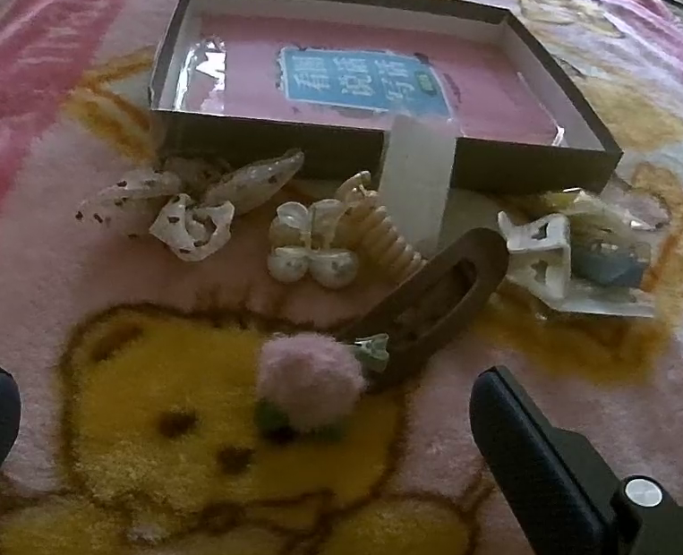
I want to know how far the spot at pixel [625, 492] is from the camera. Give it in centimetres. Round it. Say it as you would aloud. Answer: Eight centimetres
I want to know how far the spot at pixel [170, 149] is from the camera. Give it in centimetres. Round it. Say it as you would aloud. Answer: Twenty-nine centimetres
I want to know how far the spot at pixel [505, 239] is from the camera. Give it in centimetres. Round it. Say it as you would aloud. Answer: Twenty-seven centimetres
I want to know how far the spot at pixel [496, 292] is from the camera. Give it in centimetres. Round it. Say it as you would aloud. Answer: Twenty-seven centimetres
